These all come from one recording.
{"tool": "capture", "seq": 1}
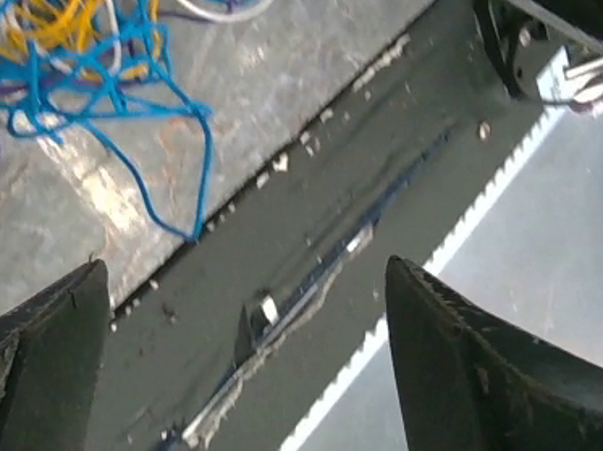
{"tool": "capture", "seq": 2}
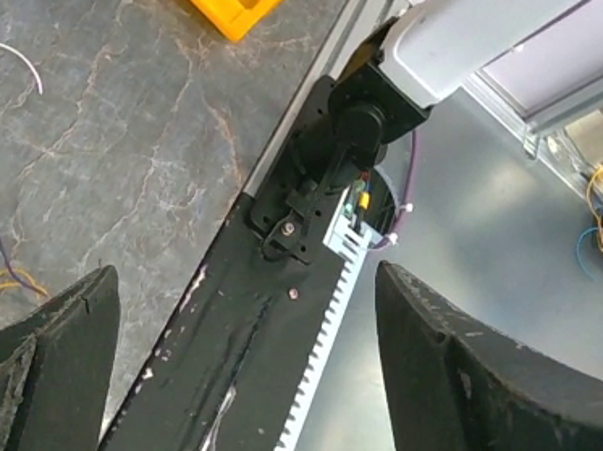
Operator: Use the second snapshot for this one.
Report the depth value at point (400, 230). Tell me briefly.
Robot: Estimated at 62.1 cm.
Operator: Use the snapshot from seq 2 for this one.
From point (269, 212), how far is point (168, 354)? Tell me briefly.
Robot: About 14.7 cm.
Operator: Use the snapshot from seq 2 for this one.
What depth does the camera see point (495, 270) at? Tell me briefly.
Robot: Approximately 68.7 cm.
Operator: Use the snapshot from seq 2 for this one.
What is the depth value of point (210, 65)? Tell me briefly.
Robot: Somewhere near 55.7 cm.
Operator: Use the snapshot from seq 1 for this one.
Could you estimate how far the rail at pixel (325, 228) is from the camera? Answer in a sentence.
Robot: I'd say 29.4 cm.
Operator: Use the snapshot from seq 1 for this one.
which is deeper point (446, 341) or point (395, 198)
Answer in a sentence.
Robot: It's point (395, 198).
